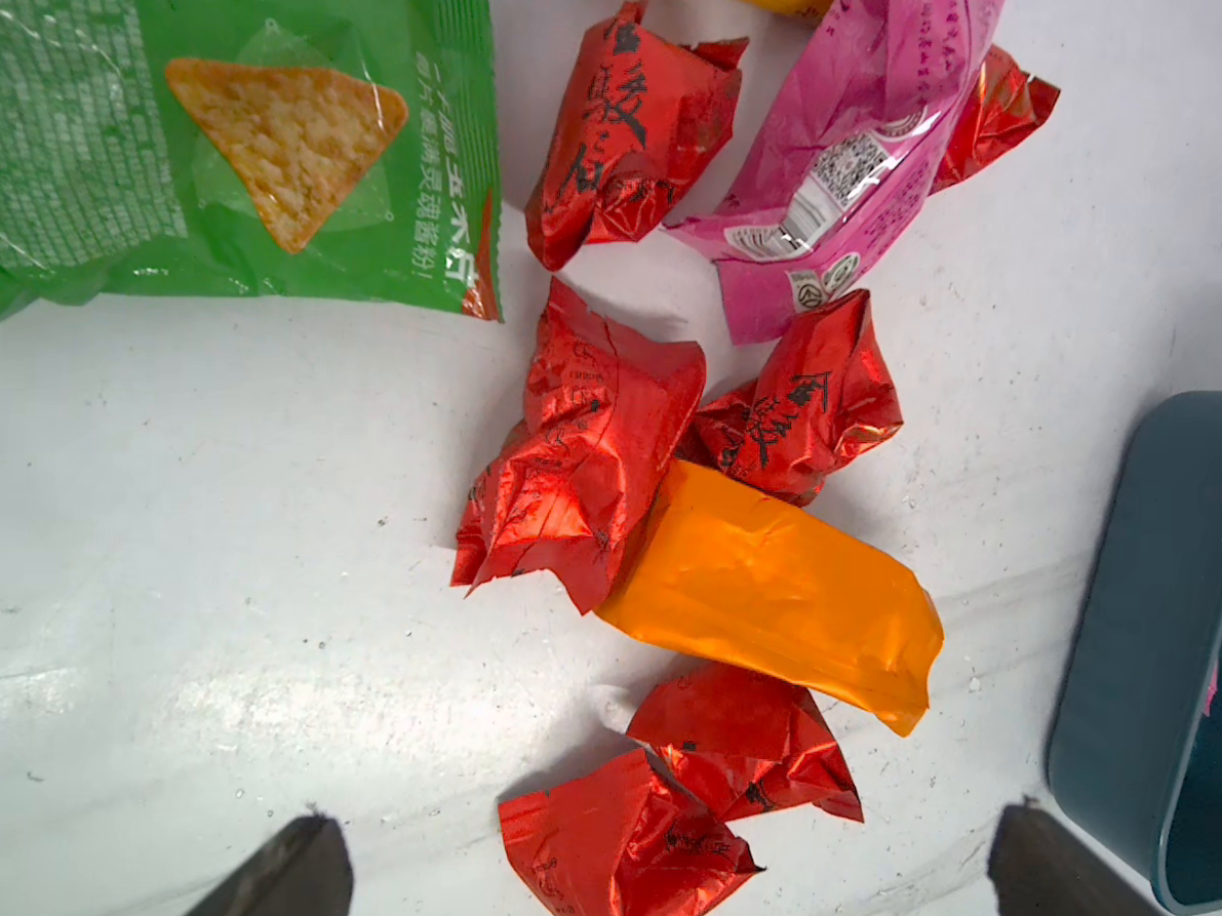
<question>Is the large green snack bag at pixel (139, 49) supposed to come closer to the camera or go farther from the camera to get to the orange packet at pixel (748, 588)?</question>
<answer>farther</answer>
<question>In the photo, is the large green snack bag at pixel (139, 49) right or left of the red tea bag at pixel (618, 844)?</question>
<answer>left</answer>
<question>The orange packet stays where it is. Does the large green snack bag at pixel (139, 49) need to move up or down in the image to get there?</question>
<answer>down</answer>
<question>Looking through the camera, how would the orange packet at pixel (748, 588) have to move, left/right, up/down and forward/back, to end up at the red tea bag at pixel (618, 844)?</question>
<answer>4.0 cm to the left, 7.5 cm down, 0.1 cm forward</answer>
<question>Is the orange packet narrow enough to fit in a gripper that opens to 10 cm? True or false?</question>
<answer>true</answer>
